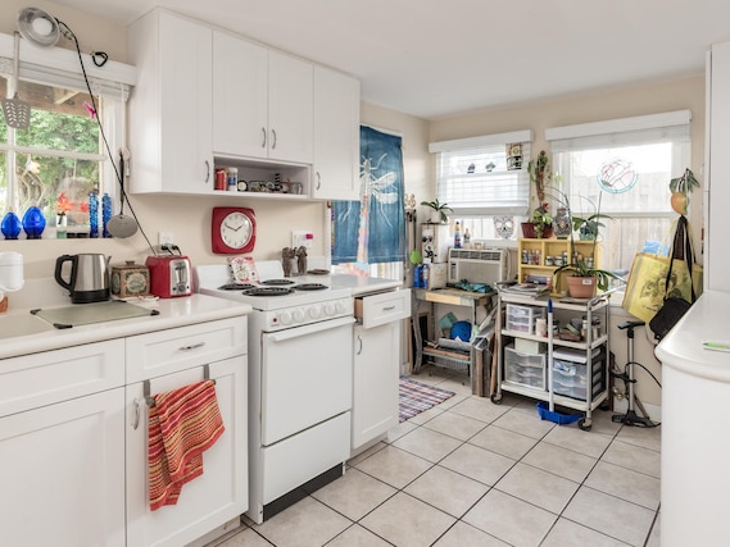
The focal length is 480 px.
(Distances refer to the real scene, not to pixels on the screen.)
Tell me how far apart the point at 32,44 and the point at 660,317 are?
3.58 meters

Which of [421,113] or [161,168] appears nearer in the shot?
[161,168]

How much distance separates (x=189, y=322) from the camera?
1.92 metres

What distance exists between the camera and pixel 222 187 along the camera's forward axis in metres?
2.57

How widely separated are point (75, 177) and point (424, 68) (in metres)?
2.10

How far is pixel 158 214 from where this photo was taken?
2.54 metres

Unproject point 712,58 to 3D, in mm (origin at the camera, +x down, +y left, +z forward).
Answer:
(-1174, -1893, 2647)

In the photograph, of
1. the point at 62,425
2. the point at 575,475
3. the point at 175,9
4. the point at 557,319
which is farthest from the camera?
the point at 557,319

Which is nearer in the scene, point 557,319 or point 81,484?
point 81,484

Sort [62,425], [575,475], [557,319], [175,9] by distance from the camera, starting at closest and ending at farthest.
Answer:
[62,425] < [175,9] < [575,475] < [557,319]

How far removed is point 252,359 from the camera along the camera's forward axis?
7.31ft

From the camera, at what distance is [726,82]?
8.58 ft

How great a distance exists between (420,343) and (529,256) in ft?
4.03

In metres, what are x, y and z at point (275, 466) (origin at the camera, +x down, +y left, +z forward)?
(0.89, 0.42, 2.24)

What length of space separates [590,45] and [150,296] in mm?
2688

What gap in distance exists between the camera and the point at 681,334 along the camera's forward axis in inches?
59.4

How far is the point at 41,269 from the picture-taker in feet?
7.09

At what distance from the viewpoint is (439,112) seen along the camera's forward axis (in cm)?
423

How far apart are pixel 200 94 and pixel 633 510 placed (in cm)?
287

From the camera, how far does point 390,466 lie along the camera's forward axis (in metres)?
2.74

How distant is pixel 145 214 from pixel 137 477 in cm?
130

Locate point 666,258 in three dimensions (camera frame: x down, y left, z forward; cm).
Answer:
(-10, -199, 321)

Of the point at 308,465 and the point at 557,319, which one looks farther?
the point at 557,319
